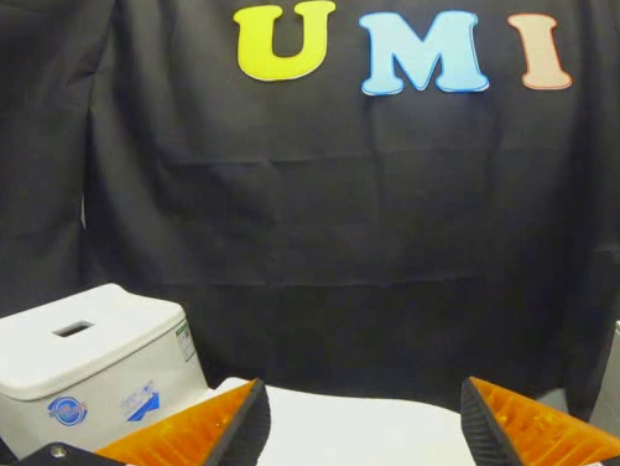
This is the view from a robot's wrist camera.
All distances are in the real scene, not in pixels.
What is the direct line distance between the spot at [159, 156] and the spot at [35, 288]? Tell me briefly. About 0.573 m, straight-line.
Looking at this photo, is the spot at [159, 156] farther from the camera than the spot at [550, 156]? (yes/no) yes
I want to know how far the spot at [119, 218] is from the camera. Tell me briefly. Estimated at 1.143 m.
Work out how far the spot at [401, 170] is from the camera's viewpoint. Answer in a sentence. The spot at [401, 170] sits about 1.069 m away.
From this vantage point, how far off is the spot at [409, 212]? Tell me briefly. About 1.077 m from the camera.
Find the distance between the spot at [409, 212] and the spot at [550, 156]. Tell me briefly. About 0.459 m.
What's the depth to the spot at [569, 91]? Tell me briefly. Close to 0.963 m.
